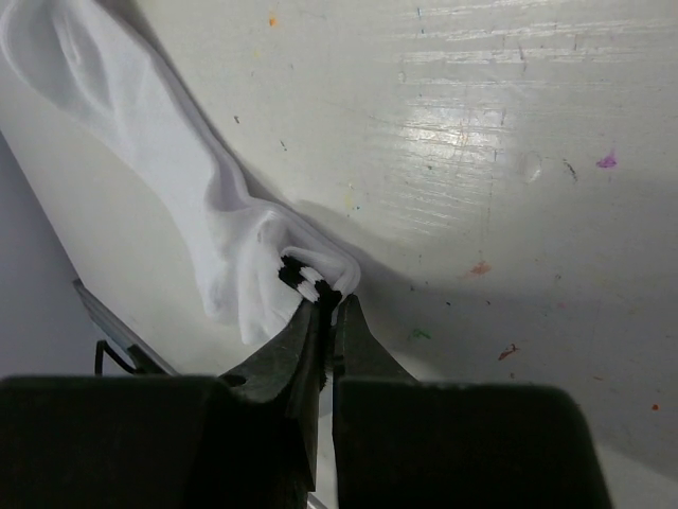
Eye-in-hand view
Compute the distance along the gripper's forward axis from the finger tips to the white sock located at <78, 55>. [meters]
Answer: Approx. 0.108 m.
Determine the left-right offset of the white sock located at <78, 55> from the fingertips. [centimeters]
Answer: 11.9 cm left.
